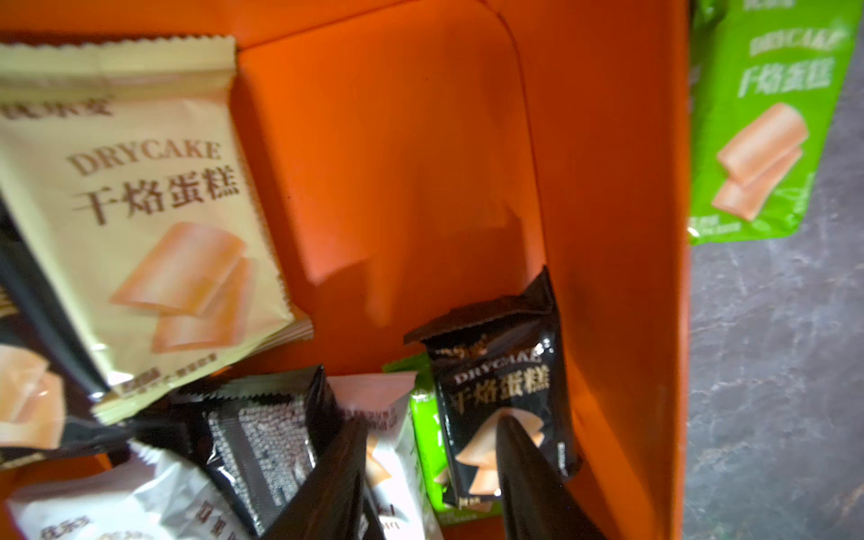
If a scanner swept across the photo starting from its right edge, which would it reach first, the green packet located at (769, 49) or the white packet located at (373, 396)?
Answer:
the green packet
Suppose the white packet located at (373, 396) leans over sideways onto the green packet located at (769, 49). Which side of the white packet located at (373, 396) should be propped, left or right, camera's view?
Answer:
right
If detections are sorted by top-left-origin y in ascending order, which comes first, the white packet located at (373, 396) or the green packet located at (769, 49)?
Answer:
the green packet
